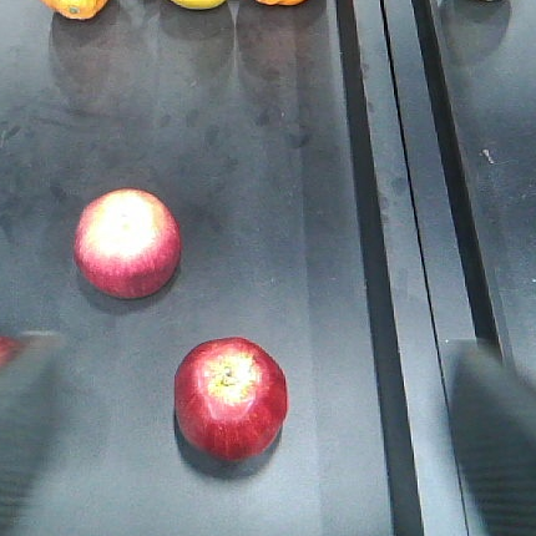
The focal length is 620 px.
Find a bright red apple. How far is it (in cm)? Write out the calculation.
Location: (229, 384)
Edge pixels: (231, 338), (231, 460)
Size in pixels = 460 − 338 = 122 px
True size ≈ 7.4 cm
Depth = focal length × true size / size in pixels = 620 × 7.4 / 122 = 37.6 cm
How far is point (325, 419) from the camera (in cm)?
44.0
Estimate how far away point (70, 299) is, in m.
0.484
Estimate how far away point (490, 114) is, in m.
0.583
